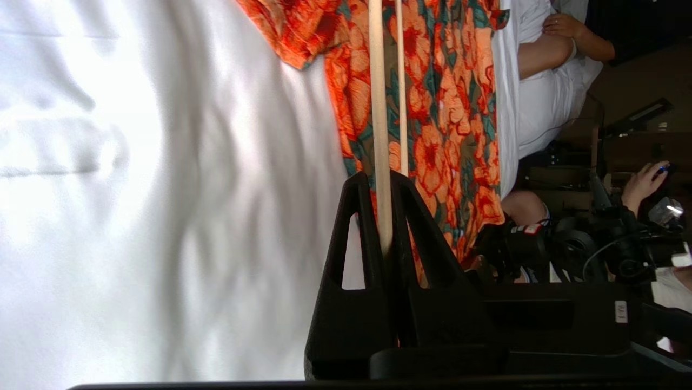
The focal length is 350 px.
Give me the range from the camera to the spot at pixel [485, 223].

73.7 cm

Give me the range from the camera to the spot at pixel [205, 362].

20.9 cm

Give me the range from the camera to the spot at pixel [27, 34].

13.7 cm

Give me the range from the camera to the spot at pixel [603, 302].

42.1 cm

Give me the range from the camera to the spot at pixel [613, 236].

64.3 cm

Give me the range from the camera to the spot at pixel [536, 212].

152.8 cm

